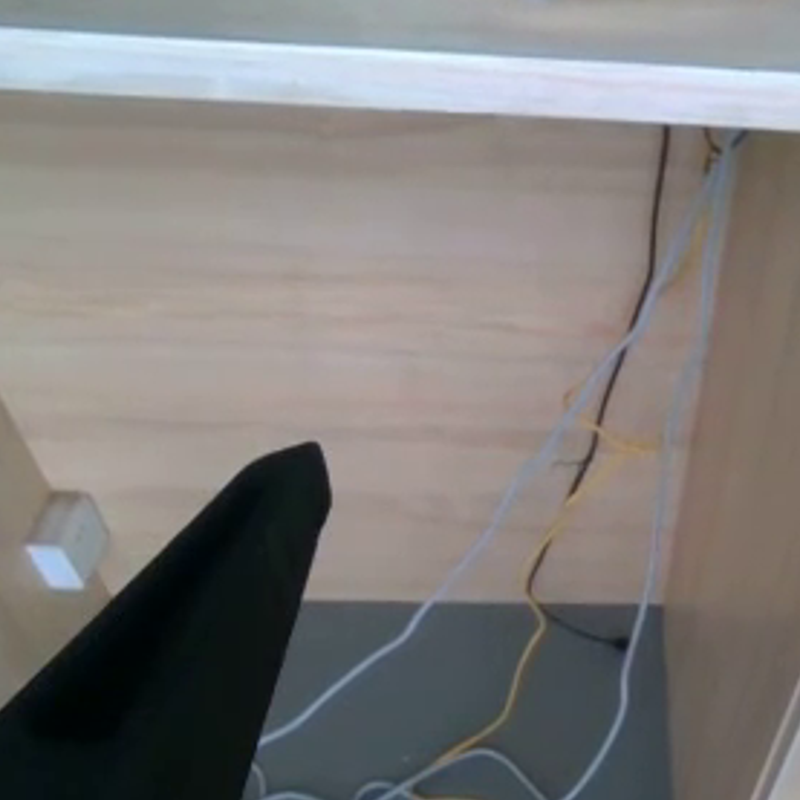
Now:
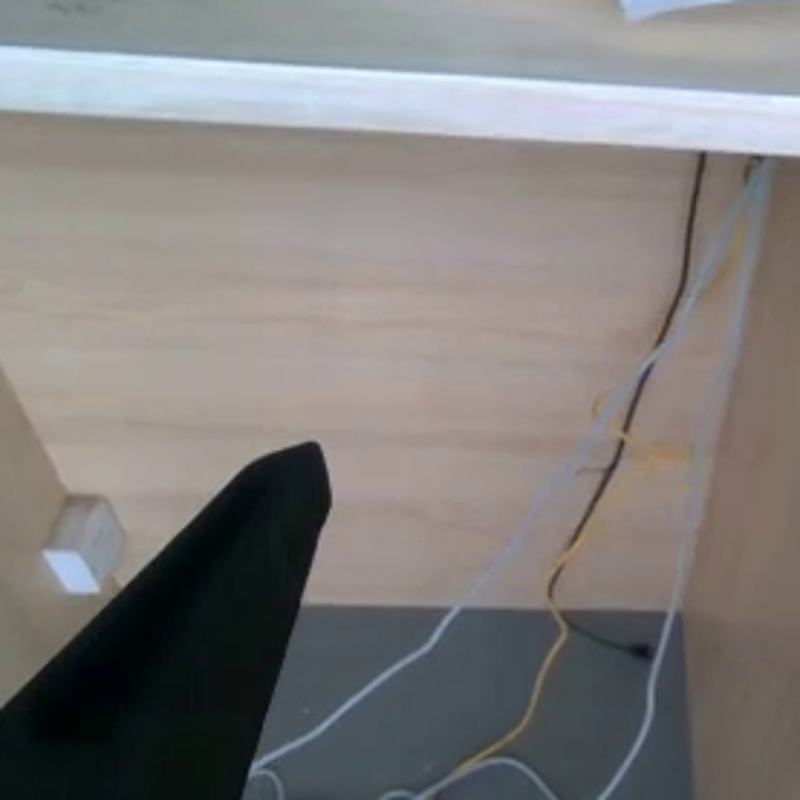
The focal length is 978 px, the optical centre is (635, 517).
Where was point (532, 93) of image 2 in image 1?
[431, 64]
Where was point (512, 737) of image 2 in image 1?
[492, 729]
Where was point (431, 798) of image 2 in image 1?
[411, 789]
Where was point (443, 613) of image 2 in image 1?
[416, 607]
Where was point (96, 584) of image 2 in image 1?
[80, 580]
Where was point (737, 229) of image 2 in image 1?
[703, 221]
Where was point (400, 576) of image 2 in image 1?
[381, 570]
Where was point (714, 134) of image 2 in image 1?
[611, 105]
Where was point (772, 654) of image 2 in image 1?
[737, 638]
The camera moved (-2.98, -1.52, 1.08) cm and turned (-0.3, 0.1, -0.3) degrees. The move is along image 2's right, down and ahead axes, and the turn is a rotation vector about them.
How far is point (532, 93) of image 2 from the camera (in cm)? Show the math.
In image 1: (431, 64)
Lens distortion: small
With the camera's turn undone = (431, 64) rotated by (0.3, -0.1, 0.3) degrees = (431, 57)
Shift in x = 431 − 532 = -101 px
Pixels from centre = 431 − 635 = -204 px
Depth = (focal length × move right − pixels from centre × move ahead) / shift = (978 × (-2.98) − (-204) × 1.08) / (-101) = (-2914.44 − (-220.32)) / (-101) = -2694.12 / (-101) = 26.7 cm
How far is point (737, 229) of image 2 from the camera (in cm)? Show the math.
In image 1: (703, 221)
Lens distortion: small
With the camera's turn undone = (703, 221) rotated by (0.3, -0.1, 0.3) degrees = (703, 216)
Shift in x = 703 − 737 = -34 px
Pixels from centre = 703 − 635 = 68 px
Depth = (focal length × move right − pixels from centre × move ahead) / shift = (978 × (-2.98) − 68 × 1.08) / (-34) = (-2914.44 − 73.44) / (-34) = -2987.88 / (-34) = 87.9 cm
